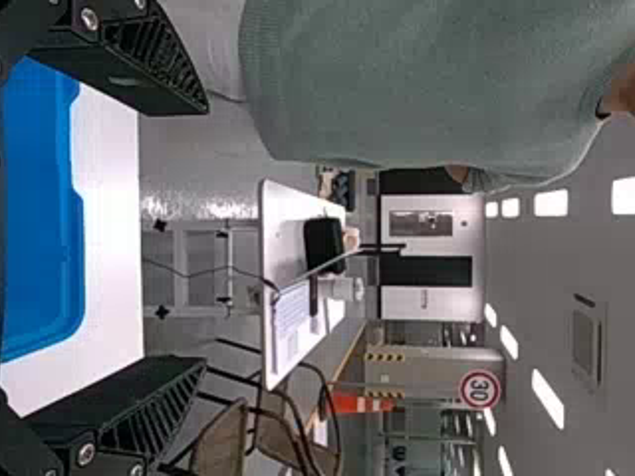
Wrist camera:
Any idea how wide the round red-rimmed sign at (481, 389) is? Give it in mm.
Roughly 448 mm
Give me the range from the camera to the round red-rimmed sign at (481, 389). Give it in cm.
Roughly 479.3 cm
